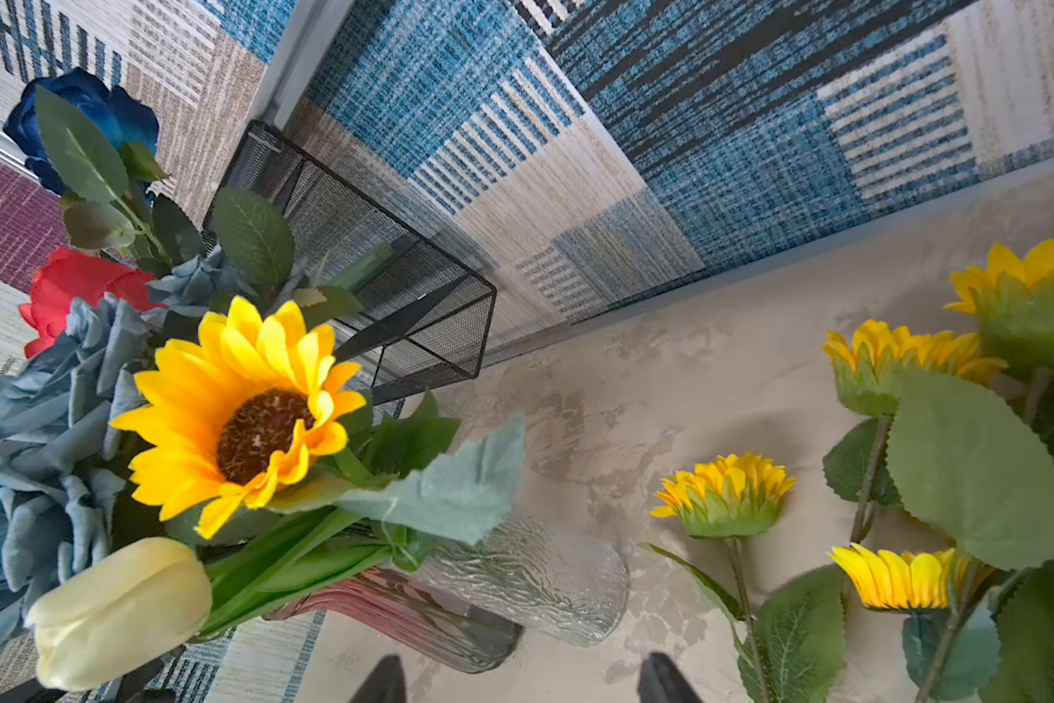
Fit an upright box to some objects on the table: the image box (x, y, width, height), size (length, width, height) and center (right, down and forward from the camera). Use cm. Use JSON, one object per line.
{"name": "clear glass vase", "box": [411, 513, 217, 133], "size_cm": [7.4, 2.9, 16.5], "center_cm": [1.6, 15.8, 34.6]}

